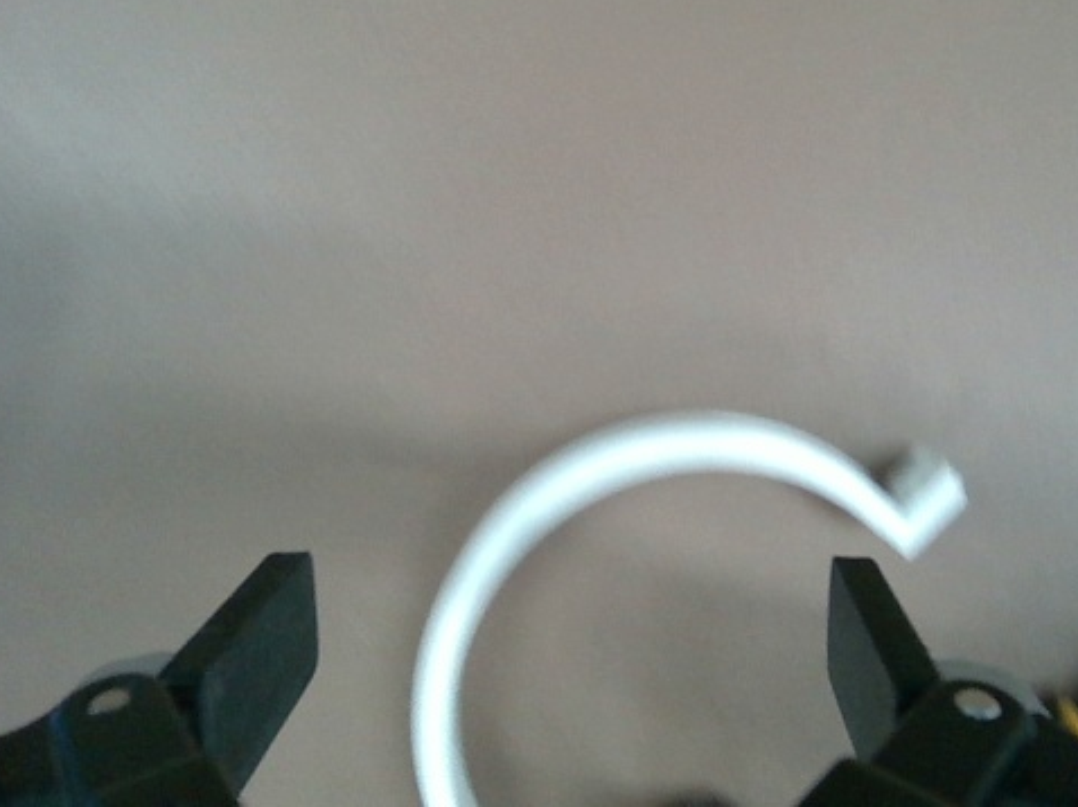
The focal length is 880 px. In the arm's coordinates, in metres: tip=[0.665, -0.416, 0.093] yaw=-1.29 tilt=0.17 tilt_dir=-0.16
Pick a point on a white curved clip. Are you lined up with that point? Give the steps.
White curved clip: at (555, 488)
Going straight down, the gripper lands at: (570, 518)
Offset right in the picture: about -0.004 m
Offset up in the picture: about 0.009 m
Picture right, in the arm's axes = (cos(yaw), sin(yaw)) = (cos(-1.29), sin(-1.29)) = (0.277, -0.961)
Picture up, in the arm's axes = (-sin(yaw), cos(yaw)) = (0.961, 0.277)
Move = offset right * picture right + offset up * picture up = -0.004 * (0.277, -0.961) + 0.009 * (0.961, 0.277) = (0.008, 0.006) m
Target = tip + move = (0.665, -0.416) + (0.008, 0.006) = (0.673, -0.410) m
Length of the move = sqrt(0.008^2 + 0.006^2) = 0.010 m
Lined up (within 0.02 m)? 0.010 < 0.02, so yes
